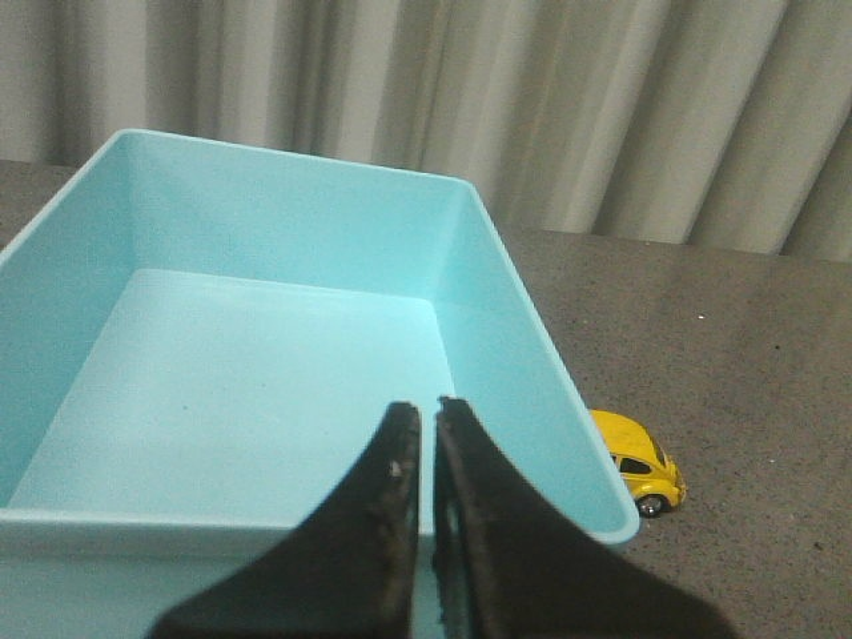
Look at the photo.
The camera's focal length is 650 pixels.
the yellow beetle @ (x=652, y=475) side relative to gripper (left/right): right
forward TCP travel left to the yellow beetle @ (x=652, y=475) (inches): 8
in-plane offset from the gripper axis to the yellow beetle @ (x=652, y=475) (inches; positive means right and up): (5, -6)
